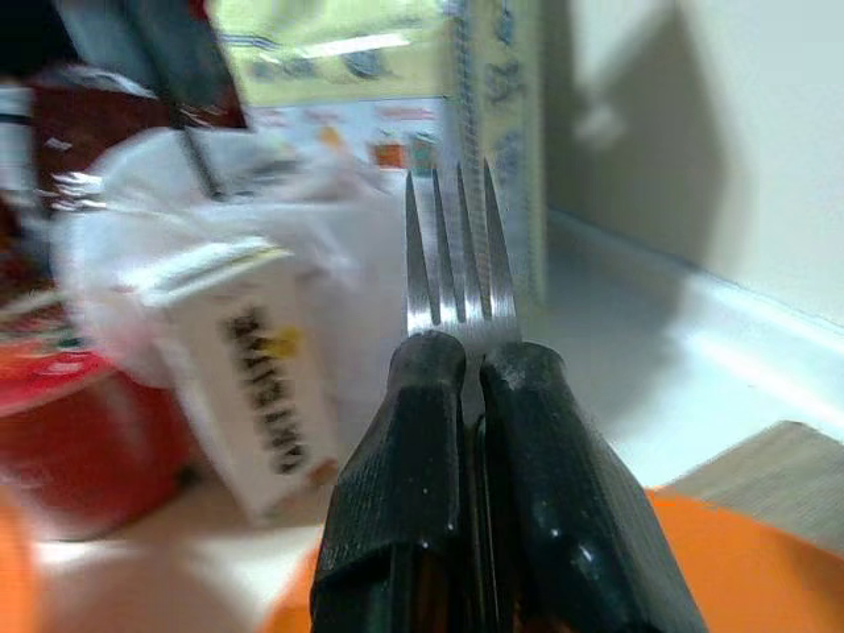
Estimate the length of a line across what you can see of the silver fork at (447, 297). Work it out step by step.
Physical span ≈ 2.4 cm
Opposite edges: (407, 304), (511, 288)
Apparent span = √((511 - 407)² + (304 - 288)²) = 105 px
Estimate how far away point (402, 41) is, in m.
0.213
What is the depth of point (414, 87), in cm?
22.1
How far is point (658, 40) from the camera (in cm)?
26.6
